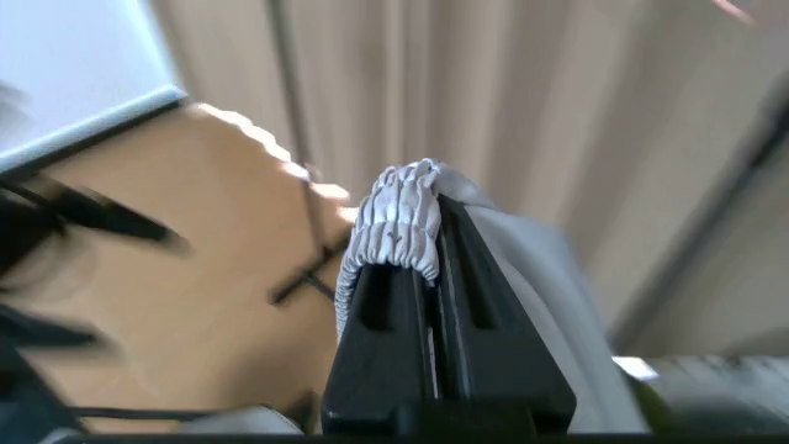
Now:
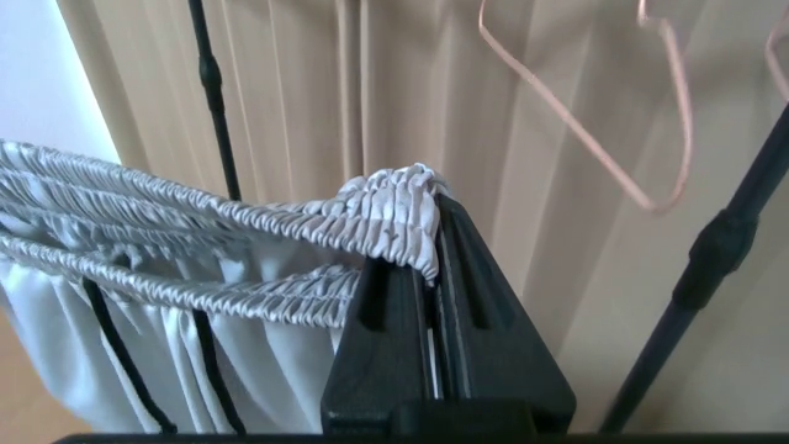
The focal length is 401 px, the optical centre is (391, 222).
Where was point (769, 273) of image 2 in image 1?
out of view
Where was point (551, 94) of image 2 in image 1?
out of view
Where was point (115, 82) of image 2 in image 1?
out of view
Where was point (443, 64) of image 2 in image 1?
out of view
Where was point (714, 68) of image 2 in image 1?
out of view
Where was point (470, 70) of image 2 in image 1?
out of view
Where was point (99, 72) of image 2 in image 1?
out of view
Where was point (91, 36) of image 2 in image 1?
out of view
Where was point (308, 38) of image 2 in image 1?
out of view
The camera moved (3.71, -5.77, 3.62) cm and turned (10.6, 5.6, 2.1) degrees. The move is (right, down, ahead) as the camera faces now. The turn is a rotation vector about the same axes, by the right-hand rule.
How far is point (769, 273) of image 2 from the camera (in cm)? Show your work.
In image 1: out of view, so can't triangulate
Depth by eye: about 55.4 cm
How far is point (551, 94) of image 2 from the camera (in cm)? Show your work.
In image 1: out of view, so can't triangulate
Depth by eye: about 58.2 cm
